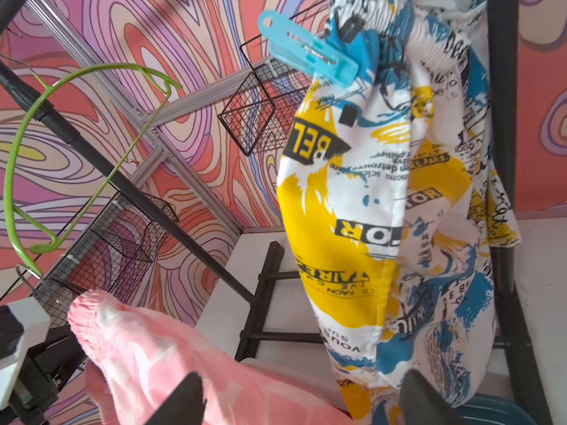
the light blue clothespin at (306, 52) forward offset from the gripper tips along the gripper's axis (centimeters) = 10.4
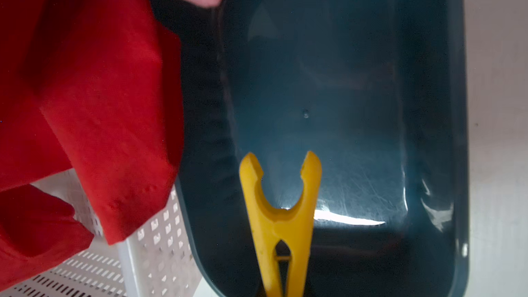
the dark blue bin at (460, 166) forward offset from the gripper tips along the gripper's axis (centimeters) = 2.4
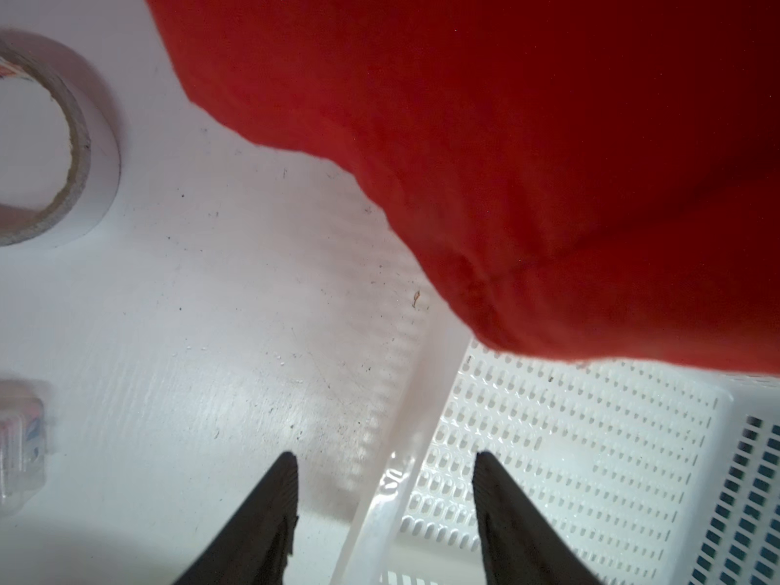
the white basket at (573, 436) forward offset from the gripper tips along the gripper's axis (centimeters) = 11.3
